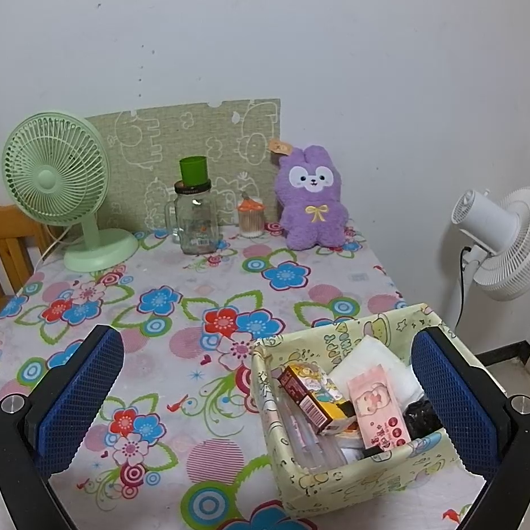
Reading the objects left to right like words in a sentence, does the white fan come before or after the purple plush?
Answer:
after
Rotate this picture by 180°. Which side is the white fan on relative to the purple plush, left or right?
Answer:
left
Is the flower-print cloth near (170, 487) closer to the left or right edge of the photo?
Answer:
left
